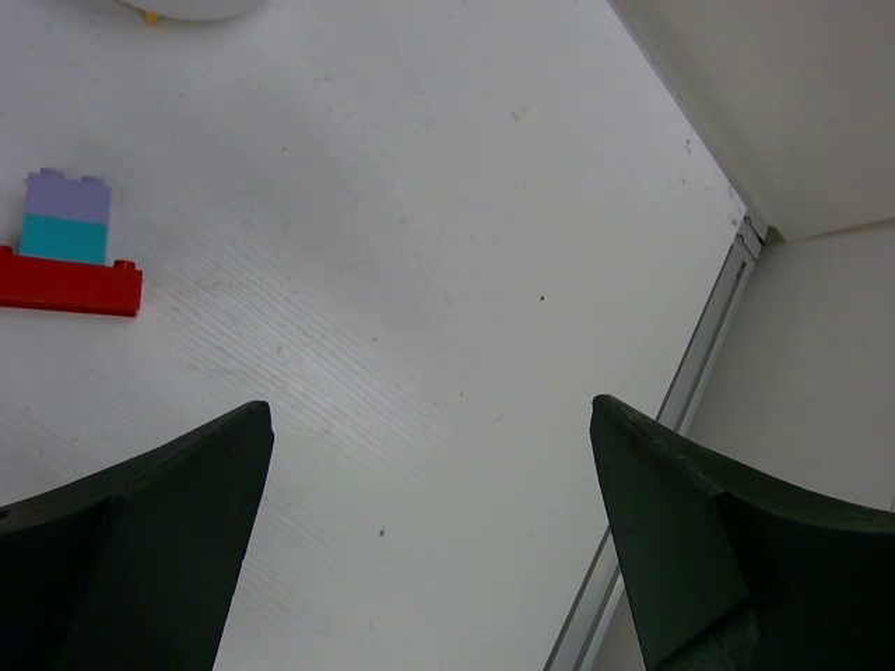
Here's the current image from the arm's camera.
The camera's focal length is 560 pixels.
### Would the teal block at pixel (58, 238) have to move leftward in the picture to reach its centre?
no

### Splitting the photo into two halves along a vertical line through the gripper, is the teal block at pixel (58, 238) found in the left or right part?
left

